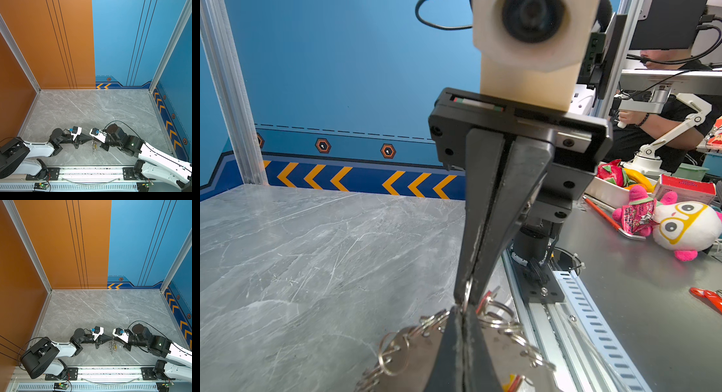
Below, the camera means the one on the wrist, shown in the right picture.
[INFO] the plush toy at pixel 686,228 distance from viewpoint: 479 mm
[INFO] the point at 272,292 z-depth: 325 mm
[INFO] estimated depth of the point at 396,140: 666 mm
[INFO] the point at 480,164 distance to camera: 112 mm
